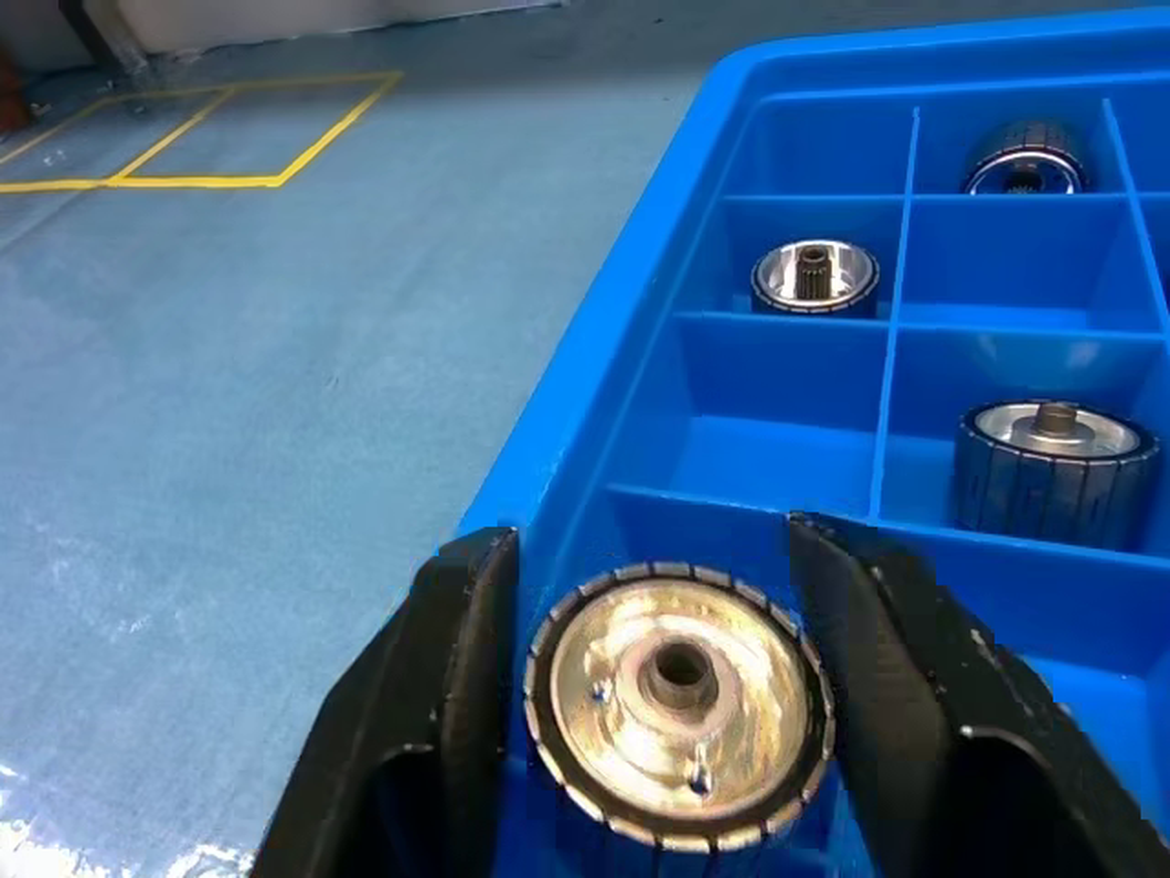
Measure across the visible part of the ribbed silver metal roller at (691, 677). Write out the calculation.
Actual size ≈ 3.7 cm
Endpoints: (628, 835), (731, 579)
Apparent size = √((731 - 628)² + (835 - 579)²) = 276 px
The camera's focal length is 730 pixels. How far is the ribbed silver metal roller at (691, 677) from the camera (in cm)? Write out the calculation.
Depth = focal length · actual size / apparent size = 730 · 3.7 / 276 = 9.8 cm
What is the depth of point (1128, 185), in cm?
18.3
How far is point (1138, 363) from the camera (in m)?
0.16
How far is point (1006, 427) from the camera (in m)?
0.16
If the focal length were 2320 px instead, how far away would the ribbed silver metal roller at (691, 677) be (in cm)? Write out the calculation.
Depth = focal length · actual size / apparent size = 2320 · 3.7 / 276 = 31.1 cm
